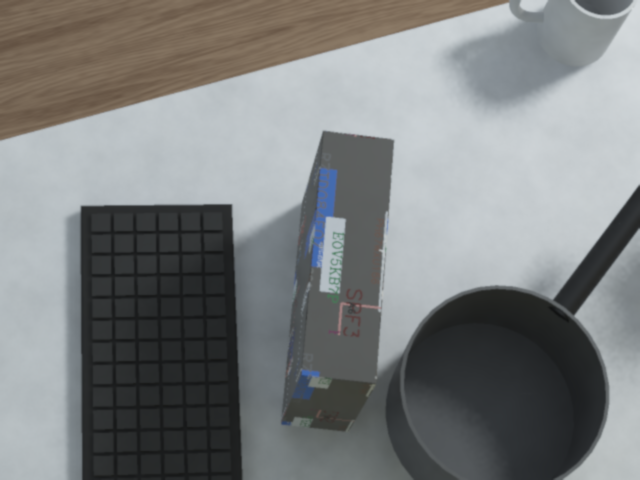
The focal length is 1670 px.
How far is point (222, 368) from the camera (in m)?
1.39
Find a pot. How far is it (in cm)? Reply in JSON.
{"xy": [506, 378], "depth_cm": 142.7}
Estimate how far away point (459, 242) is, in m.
1.47
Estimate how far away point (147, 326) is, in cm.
139.3
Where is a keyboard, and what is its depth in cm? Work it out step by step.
Position in the image: (159, 343)
Opposite edges: (81, 343), (236, 341)
Size in the image = √((236 − 81)² + (343 − 341)²) = 155 px
True size ≈ 13.0 cm
Depth = focal length × true size / size in the image = 1670 × 13.0 / 155 = 140.1 cm
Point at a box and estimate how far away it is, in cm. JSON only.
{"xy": [338, 282], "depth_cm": 127.0}
